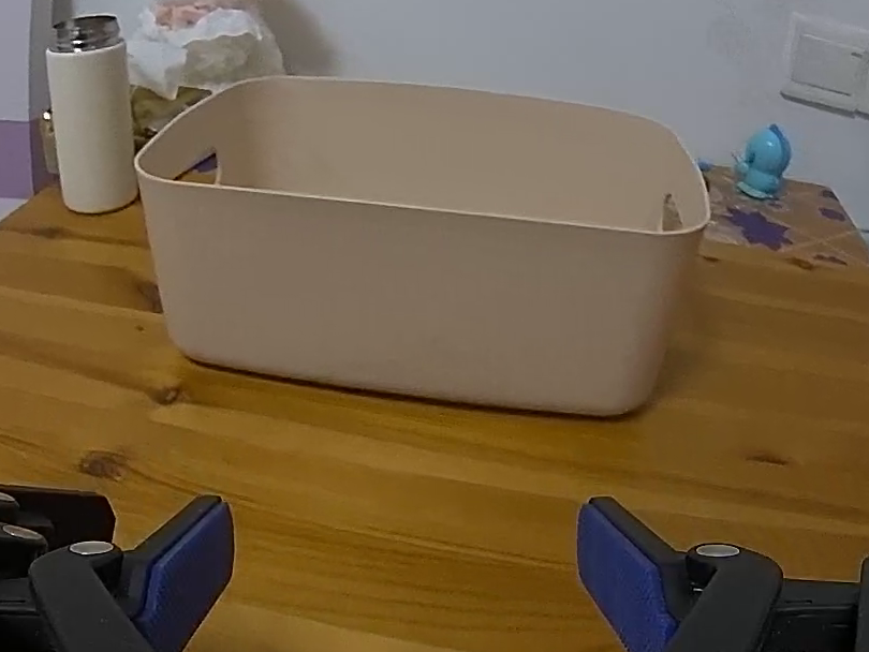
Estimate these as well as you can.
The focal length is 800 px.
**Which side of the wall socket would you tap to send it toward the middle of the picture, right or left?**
right

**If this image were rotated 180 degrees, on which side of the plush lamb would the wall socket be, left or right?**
left

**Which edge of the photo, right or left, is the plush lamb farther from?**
right

